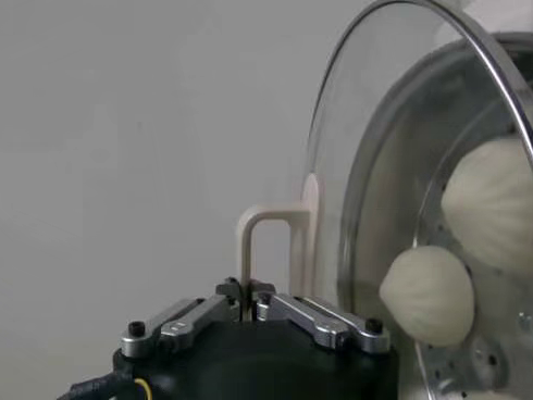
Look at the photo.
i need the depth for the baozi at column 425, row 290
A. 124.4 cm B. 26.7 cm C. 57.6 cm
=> B. 26.7 cm
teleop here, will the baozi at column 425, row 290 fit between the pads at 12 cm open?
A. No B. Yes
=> B. Yes
